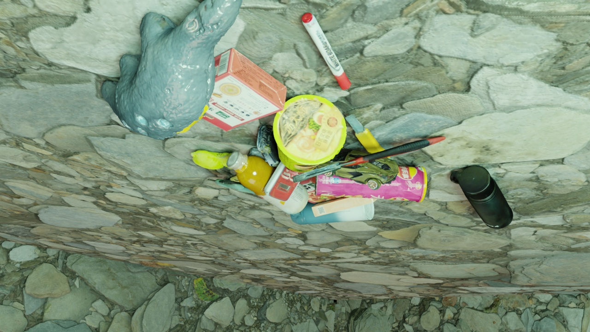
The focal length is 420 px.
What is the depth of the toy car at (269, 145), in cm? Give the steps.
Edge pixels: (261, 124), (273, 166)
Physical span parallel to the image plane ≈ 8.0 cm
Span in the image = √((273 − 261)² + (166 − 124)²) = 44 px
Depth = focal length × physical span ÷ span in the image = 420 × 8.0 ÷ 44 = 76.4 cm
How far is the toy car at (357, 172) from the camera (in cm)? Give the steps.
Edge pixels: (325, 174), (398, 165)
Physical span parallel to the image plane ≈ 13.5 cm
Span in the image = √((398 − 325)² + (174 − 165)²) = 74 px
Depth = focal length × physical span ÷ span in the image = 420 × 13.5 ÷ 74 = 76.6 cm
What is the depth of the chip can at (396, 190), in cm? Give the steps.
Edge pixels: (315, 178), (427, 185)
Physical span parallel to the image plane ≈ 22.1 cm
Span in the image = √((427 − 315)² + (185 − 178)²) = 112 px
Depth = focal length × physical span ÷ span in the image = 420 × 22.1 ÷ 112 = 82.9 cm
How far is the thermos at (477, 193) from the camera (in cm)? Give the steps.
Edge pixels: (462, 167), (508, 225)
Physical span parallel to the image plane ≈ 15.9 cm
Span in the image = √((508 − 462)² + (225 − 167)²) = 74 px
Depth = focal length × physical span ÷ span in the image = 420 × 15.9 ÷ 74 = 90.2 cm
